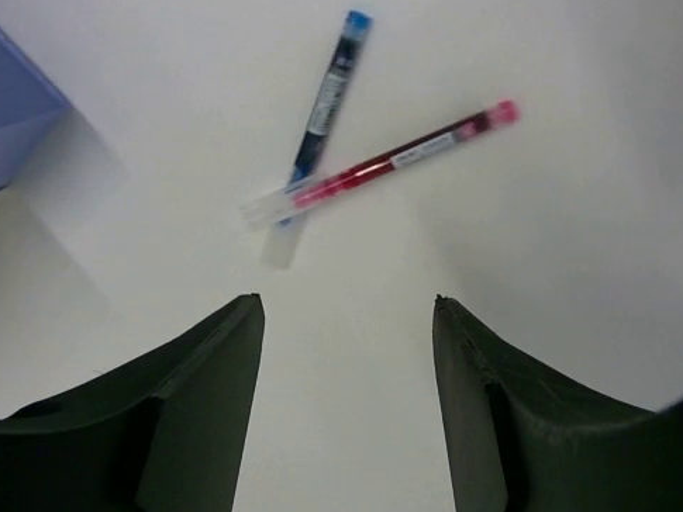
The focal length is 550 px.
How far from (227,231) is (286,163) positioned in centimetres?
5.7

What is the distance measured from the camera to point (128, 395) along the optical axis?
0.276 feet

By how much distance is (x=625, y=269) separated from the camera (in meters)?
0.262

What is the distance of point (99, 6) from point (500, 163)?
0.687ft

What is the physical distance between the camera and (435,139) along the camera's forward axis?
0.253 meters

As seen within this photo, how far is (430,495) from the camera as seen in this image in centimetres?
36.8

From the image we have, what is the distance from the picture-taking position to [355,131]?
266 mm

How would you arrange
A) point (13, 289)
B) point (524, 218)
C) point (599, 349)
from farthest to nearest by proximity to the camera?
point (13, 289)
point (599, 349)
point (524, 218)

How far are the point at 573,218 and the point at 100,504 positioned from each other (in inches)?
9.51

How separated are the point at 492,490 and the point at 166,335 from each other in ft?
1.014

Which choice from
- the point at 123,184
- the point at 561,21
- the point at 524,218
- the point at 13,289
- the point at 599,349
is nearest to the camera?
the point at 561,21

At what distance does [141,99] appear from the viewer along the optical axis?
0.947 feet

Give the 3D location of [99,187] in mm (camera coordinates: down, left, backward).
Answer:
(-39, 139, -322)

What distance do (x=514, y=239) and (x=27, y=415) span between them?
23.5 centimetres

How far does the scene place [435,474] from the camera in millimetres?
358

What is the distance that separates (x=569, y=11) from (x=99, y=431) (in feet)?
0.755

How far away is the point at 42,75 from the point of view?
0.296 metres

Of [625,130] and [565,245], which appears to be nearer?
[625,130]

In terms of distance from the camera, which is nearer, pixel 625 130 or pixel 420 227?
pixel 625 130

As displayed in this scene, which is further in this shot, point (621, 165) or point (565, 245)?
point (565, 245)

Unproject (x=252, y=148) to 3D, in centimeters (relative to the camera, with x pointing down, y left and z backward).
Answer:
(-5.5, 4.5, -28.5)

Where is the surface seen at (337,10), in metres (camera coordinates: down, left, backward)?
(-0.110, 0.002, -0.243)

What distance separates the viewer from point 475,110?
247mm
